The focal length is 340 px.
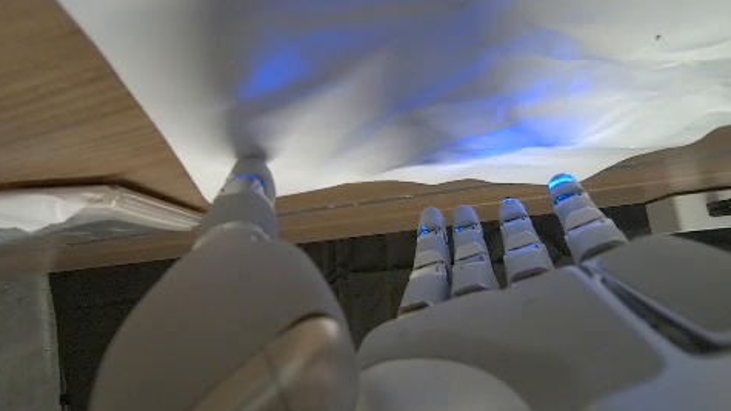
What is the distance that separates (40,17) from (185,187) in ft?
0.505

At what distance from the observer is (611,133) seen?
0.187 metres

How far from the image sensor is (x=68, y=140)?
15.3 cm

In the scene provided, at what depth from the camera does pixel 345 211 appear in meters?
0.368

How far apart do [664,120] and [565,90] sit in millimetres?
79

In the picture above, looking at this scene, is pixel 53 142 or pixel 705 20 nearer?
pixel 705 20

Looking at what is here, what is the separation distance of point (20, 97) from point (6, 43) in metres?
0.032

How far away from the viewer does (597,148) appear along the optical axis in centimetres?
21.2

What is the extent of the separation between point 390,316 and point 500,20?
2.057 feet

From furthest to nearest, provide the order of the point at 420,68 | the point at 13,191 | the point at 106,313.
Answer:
the point at 106,313
the point at 13,191
the point at 420,68

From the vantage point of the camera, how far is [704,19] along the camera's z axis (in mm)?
102

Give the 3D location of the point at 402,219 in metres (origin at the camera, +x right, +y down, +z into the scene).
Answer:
(0.050, 0.017, 0.456)

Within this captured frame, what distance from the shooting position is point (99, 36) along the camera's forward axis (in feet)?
0.304

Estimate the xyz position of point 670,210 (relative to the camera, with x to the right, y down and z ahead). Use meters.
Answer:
(0.403, 0.006, 0.438)

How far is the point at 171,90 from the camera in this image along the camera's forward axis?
11.7 centimetres

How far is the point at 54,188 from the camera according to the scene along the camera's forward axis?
20.2 cm

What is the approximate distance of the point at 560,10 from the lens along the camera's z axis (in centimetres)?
9.4

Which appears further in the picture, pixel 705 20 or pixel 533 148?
pixel 533 148

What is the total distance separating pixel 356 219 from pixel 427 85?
0.303m

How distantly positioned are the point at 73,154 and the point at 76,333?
1003mm

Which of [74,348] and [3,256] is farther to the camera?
[74,348]

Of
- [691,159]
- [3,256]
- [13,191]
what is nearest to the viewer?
[13,191]

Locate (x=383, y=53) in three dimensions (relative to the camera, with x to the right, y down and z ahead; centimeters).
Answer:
(0.6, -4.4, 10.7)
